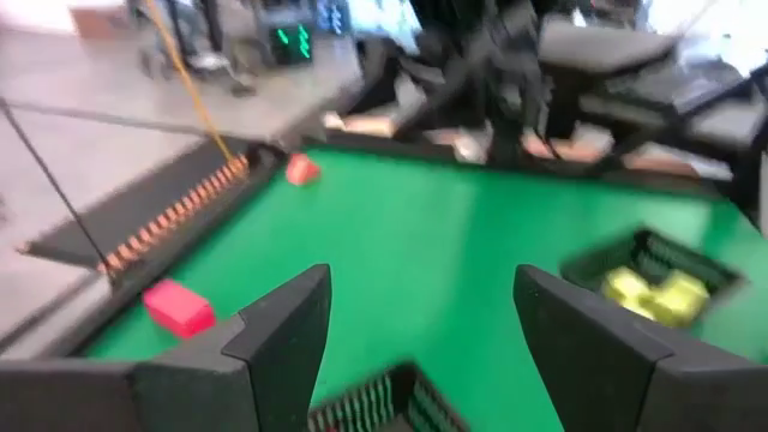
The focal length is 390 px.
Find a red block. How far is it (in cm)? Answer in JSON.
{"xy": [180, 310], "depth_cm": 36.4}
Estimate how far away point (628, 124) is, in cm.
76.9
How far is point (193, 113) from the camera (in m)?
3.29
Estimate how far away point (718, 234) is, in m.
0.53
